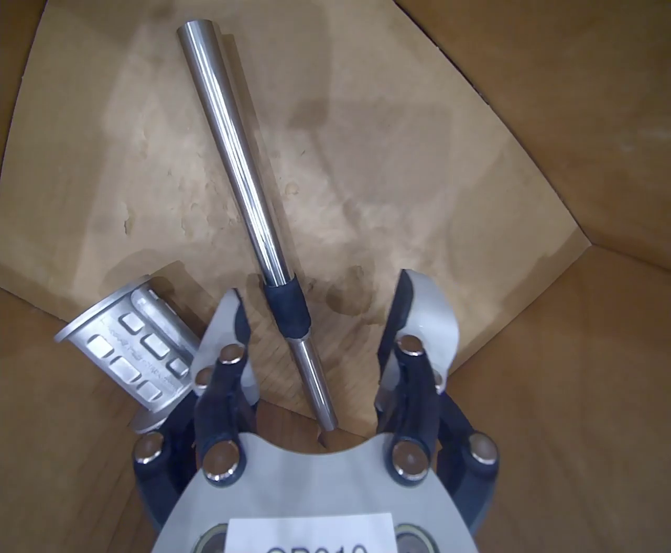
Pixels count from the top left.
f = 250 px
range to the cardboard box at (398, 157): 12.7 cm
depth reading for the steel tube at (236, 157): 9.5 cm
pixel (405, 225) distance from viewpoint: 14.4 cm
greater camera distance (pixel (479, 517), pixel (370, 294)): pixel (370, 294)
pixel (153, 264) distance from lens: 13.7 cm
Euclidean distance pixel (370, 294) to the cardboard box at (398, 157): 8.0 cm
est. distance the steel tube at (236, 157) to pixel (479, 517): 13.4 cm
